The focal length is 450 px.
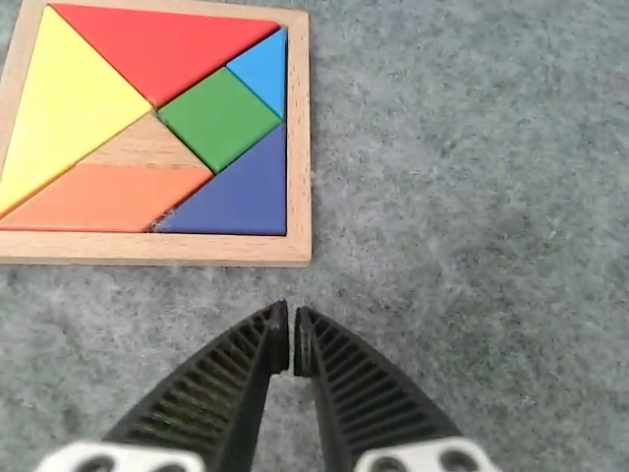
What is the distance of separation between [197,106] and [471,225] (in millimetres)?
120

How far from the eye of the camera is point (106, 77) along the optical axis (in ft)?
0.600

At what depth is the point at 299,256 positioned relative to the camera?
16.6cm

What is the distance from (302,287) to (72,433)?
0.087 m

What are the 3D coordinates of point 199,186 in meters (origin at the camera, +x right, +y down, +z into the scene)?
(-0.043, -0.017, 0.173)

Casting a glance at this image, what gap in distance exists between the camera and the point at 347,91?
7.58 inches

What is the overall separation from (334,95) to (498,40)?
0.085m

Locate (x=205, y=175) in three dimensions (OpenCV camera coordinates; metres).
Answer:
(-0.040, -0.021, 0.174)

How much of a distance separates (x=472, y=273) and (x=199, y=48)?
0.477 ft

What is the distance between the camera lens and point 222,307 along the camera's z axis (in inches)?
6.23

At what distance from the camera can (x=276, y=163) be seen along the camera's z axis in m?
0.178

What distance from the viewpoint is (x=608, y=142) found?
0.197 m

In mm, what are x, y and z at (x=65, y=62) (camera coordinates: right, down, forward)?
(-100, -69, 183)

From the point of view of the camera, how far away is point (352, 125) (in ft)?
0.615

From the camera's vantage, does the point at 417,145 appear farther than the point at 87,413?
Yes

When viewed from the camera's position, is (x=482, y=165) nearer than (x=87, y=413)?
No

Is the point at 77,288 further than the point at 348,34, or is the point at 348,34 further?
the point at 348,34

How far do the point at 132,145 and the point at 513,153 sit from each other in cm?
15.6

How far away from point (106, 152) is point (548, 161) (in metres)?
0.180

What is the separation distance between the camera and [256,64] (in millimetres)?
193

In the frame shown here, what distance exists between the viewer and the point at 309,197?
0.175 m
